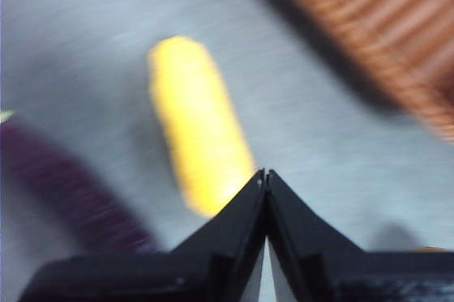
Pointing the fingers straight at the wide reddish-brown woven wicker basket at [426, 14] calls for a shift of 6.3 inches to the right and 1.2 inches up.
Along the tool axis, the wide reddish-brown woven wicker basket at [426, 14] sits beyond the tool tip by 10.3 inches.
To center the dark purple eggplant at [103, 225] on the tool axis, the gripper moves 4.1 inches to the left and 3.2 inches down.
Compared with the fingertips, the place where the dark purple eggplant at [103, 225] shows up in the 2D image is lower.
